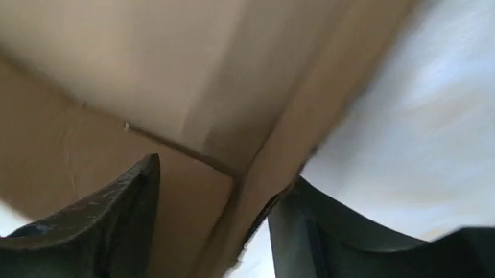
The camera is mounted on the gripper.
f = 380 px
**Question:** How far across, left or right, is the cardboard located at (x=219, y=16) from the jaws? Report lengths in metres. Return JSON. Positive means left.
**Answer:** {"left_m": -0.004}

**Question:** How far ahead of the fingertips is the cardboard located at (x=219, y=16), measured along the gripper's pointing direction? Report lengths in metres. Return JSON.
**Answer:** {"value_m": 0.034}

